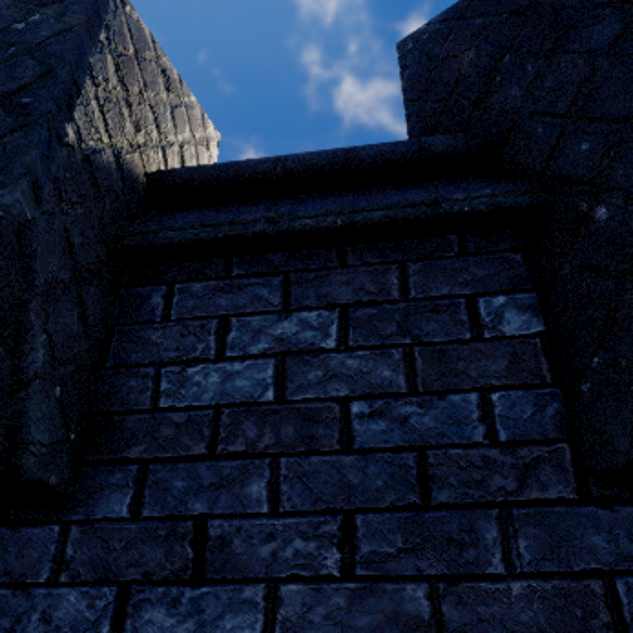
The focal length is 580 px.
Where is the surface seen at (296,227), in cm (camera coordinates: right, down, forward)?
(-7, -29, 186)

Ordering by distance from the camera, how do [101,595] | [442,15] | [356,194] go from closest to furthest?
1. [101,595]
2. [356,194]
3. [442,15]

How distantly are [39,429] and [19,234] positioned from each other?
499 millimetres

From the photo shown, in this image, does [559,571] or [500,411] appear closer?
[559,571]

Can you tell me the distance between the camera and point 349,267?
1.85 m

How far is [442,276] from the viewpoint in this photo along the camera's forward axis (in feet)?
5.82

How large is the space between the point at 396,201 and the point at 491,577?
3.56ft

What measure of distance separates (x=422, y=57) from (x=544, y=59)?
784 mm

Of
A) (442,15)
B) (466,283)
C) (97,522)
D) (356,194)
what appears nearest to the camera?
(97,522)

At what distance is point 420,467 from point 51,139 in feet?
4.46

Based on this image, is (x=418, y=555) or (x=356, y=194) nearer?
(x=418, y=555)

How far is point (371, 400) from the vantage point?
1602mm

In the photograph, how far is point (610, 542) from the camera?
1.34 m

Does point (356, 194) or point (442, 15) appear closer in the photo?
point (356, 194)

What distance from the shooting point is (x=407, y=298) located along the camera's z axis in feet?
5.75

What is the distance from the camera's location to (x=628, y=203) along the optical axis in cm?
154

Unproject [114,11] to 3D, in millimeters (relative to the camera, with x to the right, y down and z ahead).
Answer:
(-735, -1104, 2066)

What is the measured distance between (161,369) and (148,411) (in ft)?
0.44

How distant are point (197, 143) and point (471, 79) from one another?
1378mm

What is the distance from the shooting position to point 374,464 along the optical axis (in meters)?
1.51

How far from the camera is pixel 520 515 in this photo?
1.40 m

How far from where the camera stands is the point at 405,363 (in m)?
1.64

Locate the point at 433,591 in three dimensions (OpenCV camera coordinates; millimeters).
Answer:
(262, 619, 1341)
